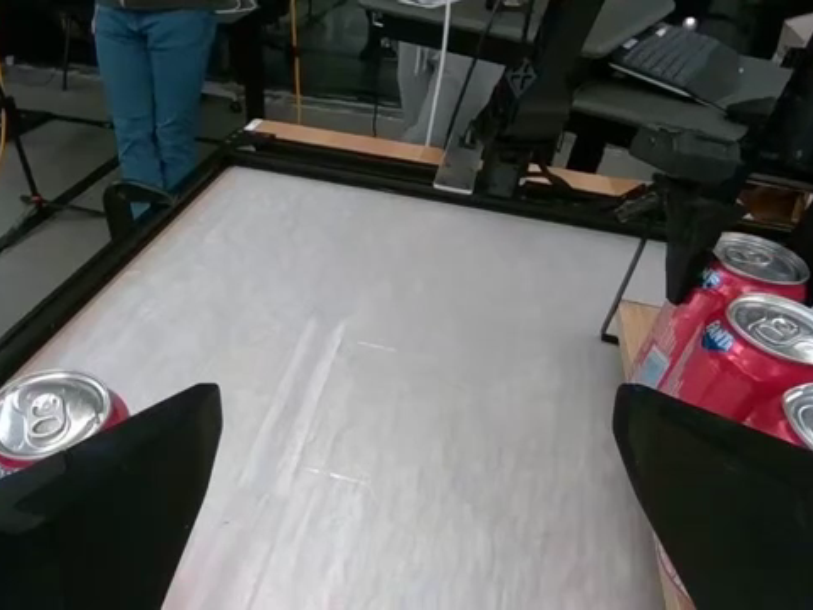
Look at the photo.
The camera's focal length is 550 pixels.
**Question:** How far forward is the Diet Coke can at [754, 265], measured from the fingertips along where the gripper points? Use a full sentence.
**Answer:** Along where the gripper points, the separation between its tips and the Diet Coke can at [754, 265] is 8.4 in.

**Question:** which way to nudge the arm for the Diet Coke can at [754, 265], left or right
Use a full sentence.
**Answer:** With respect to the fingers, the Diet Coke can at [754, 265] is located on the right.

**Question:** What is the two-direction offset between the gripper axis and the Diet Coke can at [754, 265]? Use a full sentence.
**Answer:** It's 8.7 in to the right and 1.1 in down in the gripper's frame.

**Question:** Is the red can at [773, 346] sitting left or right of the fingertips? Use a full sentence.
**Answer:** To bring the tool in line with the red can at [773, 346], nudge it right.

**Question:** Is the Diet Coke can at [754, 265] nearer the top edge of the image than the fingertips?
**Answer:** Yes.

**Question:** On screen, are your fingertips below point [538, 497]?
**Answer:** No.

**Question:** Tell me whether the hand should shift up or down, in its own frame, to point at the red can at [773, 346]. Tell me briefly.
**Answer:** It's down.

